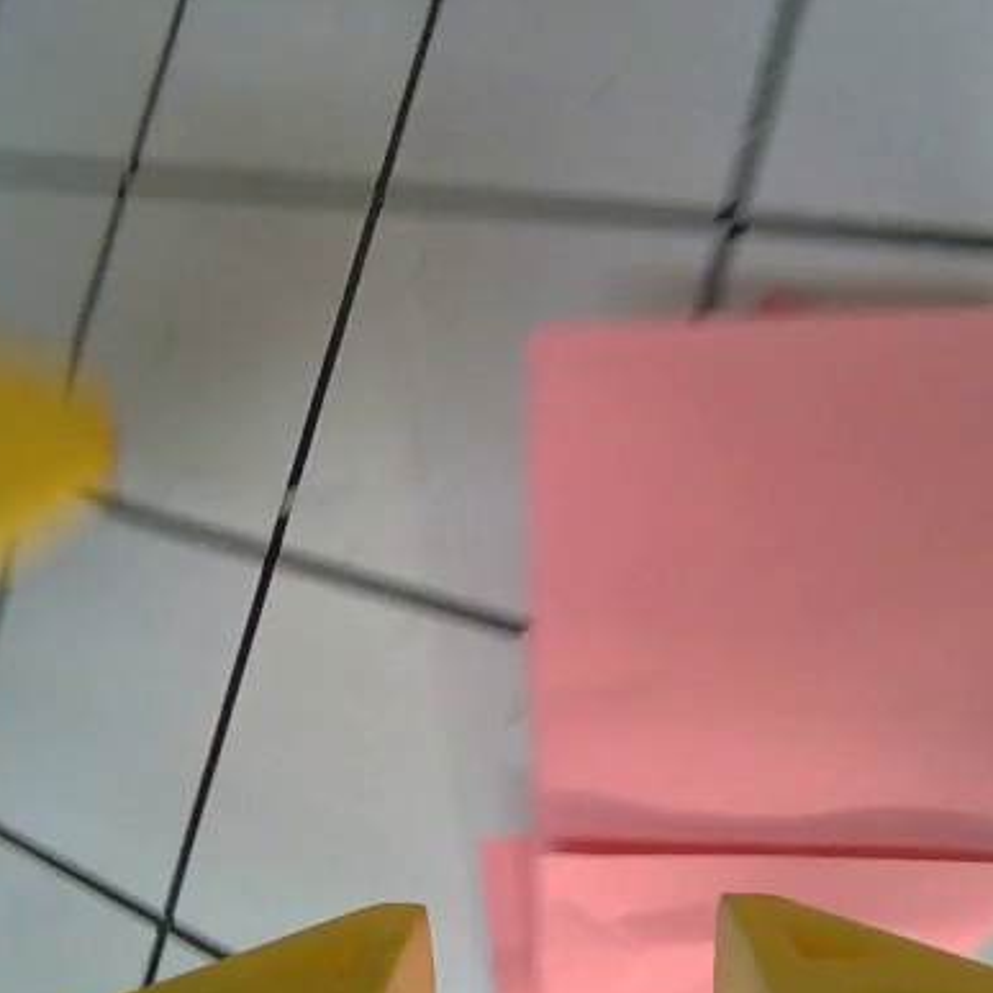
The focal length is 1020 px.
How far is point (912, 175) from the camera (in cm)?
20.9
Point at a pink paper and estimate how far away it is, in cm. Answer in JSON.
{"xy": [801, 522], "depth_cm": 20.2}
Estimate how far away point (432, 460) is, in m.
0.25
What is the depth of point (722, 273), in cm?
22.4
